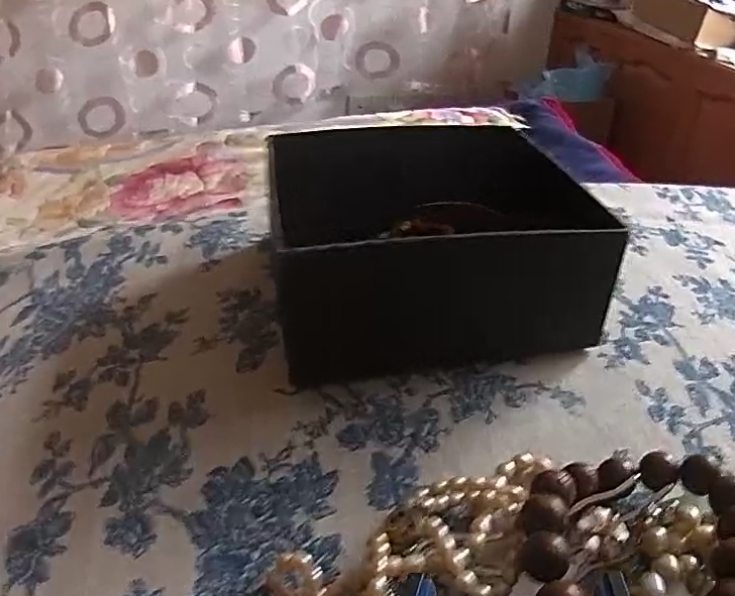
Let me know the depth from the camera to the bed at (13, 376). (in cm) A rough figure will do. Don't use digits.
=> Twenty-four centimetres.
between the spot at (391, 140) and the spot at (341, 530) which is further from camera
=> The spot at (391, 140).
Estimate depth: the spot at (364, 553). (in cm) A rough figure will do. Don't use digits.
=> Seventeen centimetres.
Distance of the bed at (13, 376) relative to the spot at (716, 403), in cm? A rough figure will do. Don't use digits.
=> Thirty centimetres.
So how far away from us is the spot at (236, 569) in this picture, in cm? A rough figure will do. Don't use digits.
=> Sixteen centimetres.
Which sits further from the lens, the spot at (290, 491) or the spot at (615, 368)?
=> The spot at (615, 368).
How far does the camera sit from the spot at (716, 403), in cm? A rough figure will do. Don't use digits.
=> Twenty-two centimetres.
